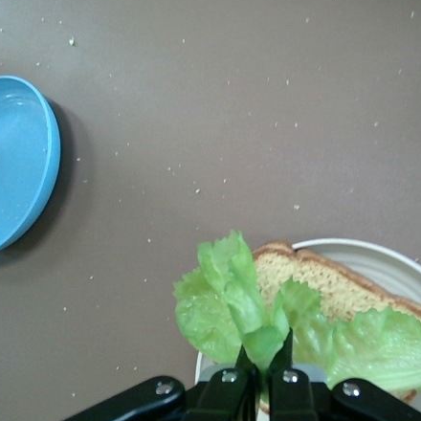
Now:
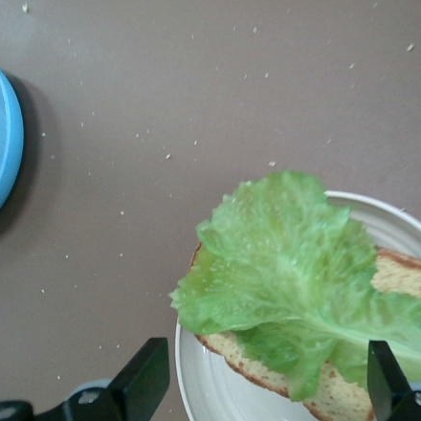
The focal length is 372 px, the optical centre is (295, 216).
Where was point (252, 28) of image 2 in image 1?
[285, 80]
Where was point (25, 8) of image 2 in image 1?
[71, 41]
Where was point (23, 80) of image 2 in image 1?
[63, 107]
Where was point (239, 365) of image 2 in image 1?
hidden
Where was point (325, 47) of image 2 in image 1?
[352, 104]
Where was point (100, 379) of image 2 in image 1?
hidden
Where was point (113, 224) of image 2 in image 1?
[139, 250]
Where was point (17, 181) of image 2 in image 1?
[49, 201]
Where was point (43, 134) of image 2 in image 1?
[78, 159]
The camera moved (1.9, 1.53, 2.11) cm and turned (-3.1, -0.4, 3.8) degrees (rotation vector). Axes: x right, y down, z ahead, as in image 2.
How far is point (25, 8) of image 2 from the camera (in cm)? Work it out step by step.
In image 1: (71, 41)
Lens distortion: small
Without the rotation = (71, 41) rotated by (3.1, 0.4, -3.8) degrees = (57, 32)
Parallax in x = 57 − 25 = 32 px
Pixels from centre = 57 − 295 = -238 px
Depth = (focal length × move right − pixels from centre × move ahead) ÷ parallax = (372 × 1.9 − (-238) × 2.11) ÷ 32 = (706.8 − (-502.18)) ÷ 32 = 1208.98 ÷ 32 = 37.8 cm
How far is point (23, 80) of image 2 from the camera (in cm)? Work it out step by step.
In image 1: (63, 107)
Lens distortion: small
Without the rotation = (63, 107) rotated by (3.1, 0.4, -3.8) degrees = (55, 101)
Parallax in x = 55 − 23 = 32 px
Pixels from centre = 55 − 295 = -240 px
Depth = (focal length × move right − pixels from centre × move ahead) ÷ parallax = (372 × 1.9 − (-240) × 2.11) ÷ 32 = (706.8 − (-506.4)) ÷ 32 = 1213.2 ÷ 32 = 37.9 cm
